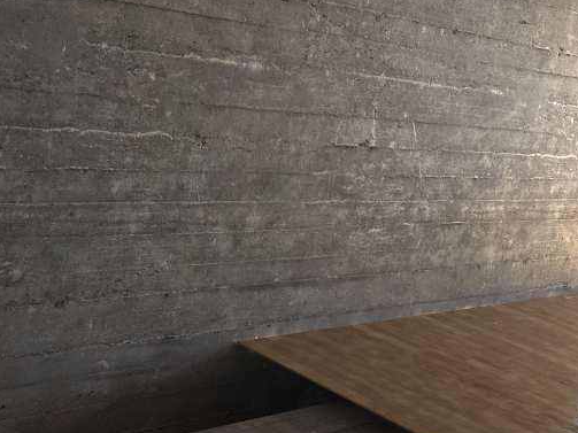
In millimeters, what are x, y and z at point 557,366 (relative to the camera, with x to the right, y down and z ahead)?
(1253, 699, 4753)

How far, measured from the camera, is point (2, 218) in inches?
139

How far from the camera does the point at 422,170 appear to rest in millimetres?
4995

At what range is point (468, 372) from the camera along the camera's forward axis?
447 centimetres

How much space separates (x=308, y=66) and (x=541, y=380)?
5.66 ft

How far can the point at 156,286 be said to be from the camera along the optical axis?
405cm

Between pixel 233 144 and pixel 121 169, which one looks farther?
pixel 233 144

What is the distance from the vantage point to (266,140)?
424 centimetres

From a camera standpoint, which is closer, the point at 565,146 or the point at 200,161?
the point at 200,161

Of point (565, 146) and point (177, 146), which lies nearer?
point (177, 146)

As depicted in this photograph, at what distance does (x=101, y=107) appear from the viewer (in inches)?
144

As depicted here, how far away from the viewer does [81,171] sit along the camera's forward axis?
3682 mm

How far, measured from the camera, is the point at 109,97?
145 inches

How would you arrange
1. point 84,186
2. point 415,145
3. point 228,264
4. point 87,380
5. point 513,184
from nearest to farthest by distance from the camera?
1. point 84,186
2. point 87,380
3. point 228,264
4. point 415,145
5. point 513,184

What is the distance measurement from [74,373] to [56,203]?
2.17 feet

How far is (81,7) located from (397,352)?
6.88 ft

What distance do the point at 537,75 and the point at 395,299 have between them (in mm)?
1501

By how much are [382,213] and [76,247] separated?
5.38 ft

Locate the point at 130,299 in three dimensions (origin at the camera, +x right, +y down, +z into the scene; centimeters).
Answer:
(-59, 30, 398)

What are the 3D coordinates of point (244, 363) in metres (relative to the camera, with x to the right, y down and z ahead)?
(-0.19, 0.62, 4.48)

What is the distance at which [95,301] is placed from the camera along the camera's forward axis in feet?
12.7

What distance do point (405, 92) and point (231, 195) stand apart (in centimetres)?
109

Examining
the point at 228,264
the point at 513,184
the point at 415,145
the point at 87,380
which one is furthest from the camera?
the point at 513,184
